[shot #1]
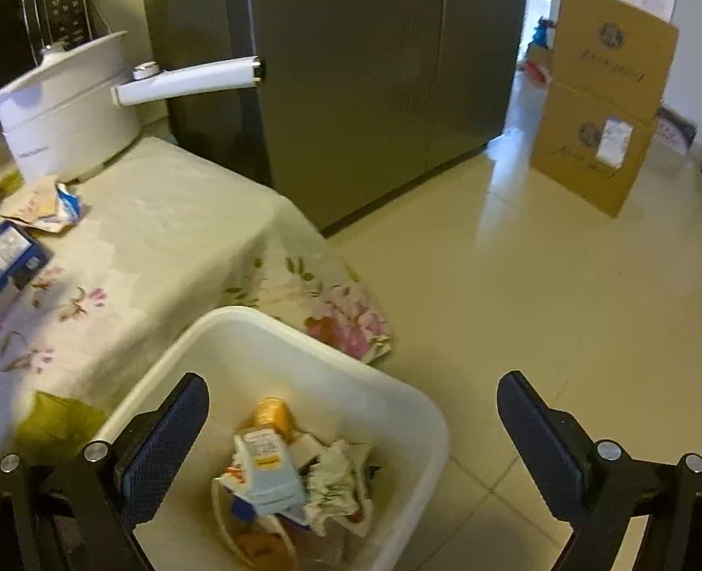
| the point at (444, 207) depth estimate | 81.5 cm. |
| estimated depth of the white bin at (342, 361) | 26.2 cm. |
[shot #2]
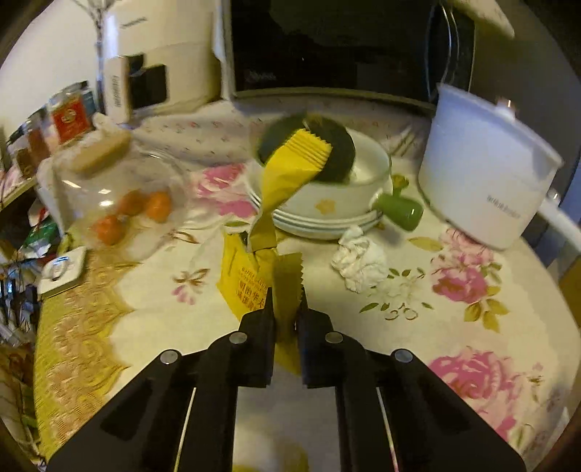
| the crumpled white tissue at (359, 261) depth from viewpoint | 18.4 cm. |
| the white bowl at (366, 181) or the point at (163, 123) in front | The white bowl at (366, 181). |
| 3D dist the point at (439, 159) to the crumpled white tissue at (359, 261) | 20.4 cm. |
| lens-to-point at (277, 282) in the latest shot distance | 9.2 cm. |
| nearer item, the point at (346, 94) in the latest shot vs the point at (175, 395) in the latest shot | The point at (175, 395) in the latest shot. |
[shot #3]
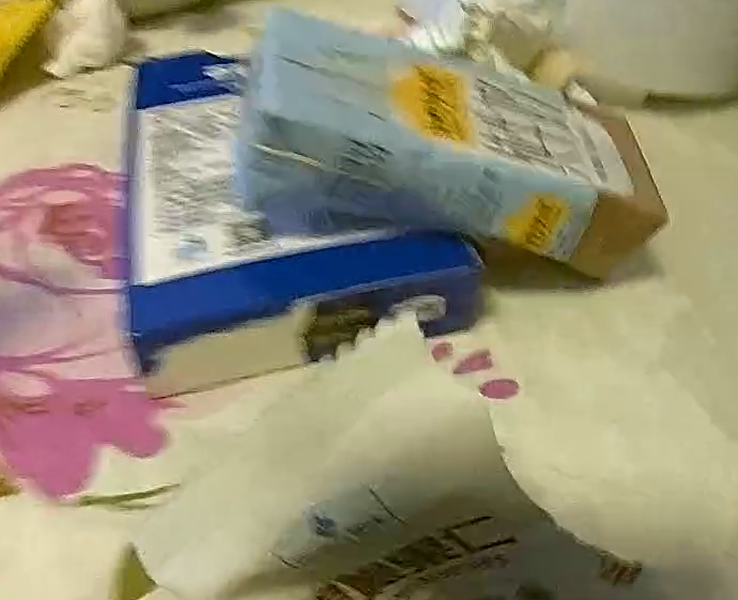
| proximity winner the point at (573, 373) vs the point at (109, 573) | The point at (109, 573). |
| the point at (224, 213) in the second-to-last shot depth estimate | 27.0 cm. |
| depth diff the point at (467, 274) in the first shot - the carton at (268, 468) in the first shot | 36.0 cm. |
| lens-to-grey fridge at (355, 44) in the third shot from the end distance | 46.9 cm. |
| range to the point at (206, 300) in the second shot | 18.9 cm. |
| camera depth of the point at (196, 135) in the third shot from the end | 68.2 cm. |
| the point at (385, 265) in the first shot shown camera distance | 68.9 cm. |
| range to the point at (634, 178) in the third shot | 18.1 cm. |
